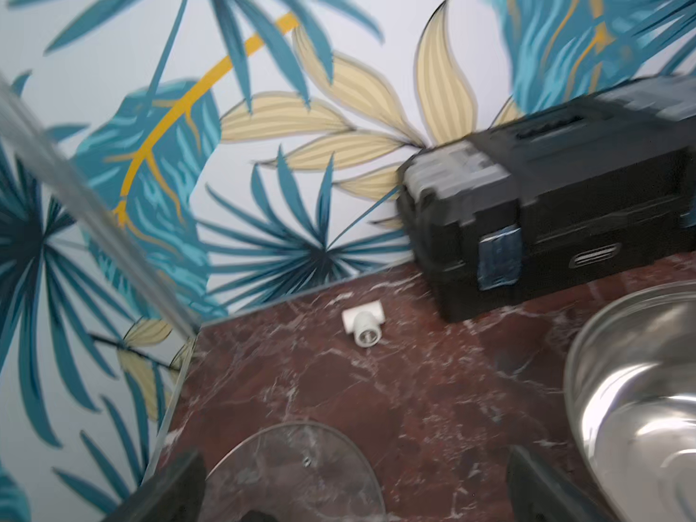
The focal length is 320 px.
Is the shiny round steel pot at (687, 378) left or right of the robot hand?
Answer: right
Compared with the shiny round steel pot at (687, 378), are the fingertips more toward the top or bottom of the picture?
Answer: bottom
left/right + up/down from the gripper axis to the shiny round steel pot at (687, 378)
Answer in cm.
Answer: 32.1 to the right, 12.8 down
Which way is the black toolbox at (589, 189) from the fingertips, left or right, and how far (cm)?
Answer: 26.2 to the right
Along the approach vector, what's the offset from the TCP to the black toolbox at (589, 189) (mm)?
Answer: 296
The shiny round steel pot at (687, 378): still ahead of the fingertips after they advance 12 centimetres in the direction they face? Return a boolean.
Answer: true
